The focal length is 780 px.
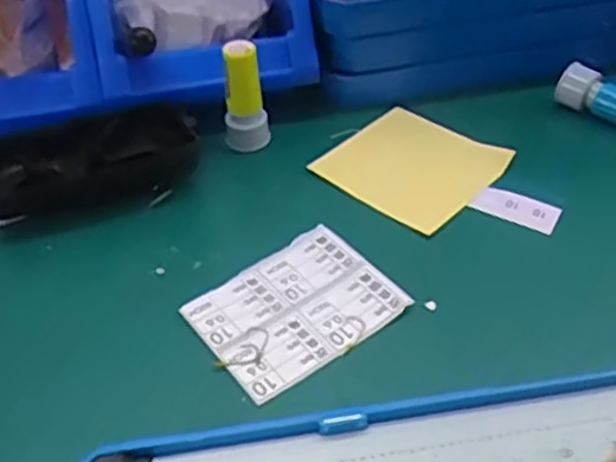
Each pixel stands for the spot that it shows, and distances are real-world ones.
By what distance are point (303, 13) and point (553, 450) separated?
27.3 cm

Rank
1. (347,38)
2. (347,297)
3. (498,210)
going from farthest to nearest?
1. (347,38)
2. (498,210)
3. (347,297)

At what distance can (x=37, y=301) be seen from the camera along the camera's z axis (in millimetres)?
375

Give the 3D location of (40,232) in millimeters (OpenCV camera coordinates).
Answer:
(-135, 1, 393)

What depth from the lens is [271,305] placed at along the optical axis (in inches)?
13.99

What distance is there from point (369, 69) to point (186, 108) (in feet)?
0.364

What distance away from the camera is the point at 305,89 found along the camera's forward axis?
452 mm

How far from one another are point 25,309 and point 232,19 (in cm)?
20.7

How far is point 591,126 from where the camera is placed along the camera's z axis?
45.7cm

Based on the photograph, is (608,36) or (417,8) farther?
(608,36)

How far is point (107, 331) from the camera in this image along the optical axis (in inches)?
14.50

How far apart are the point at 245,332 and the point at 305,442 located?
0.213 feet

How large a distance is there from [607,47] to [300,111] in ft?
0.650

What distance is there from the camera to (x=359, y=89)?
467 mm

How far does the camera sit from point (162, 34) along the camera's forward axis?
17.66 inches

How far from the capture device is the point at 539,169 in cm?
47.9

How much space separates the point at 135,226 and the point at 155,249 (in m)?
0.020

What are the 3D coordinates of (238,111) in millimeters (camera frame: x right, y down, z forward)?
(-39, -67, 435)

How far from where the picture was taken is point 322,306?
35.3cm

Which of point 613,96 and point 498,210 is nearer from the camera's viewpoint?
point 498,210

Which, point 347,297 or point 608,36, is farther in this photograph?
point 608,36

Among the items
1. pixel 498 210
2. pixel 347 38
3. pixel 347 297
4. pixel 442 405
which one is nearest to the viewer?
pixel 442 405

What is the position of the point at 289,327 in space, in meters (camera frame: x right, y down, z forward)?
(-0.008, 0.043, 0.344)
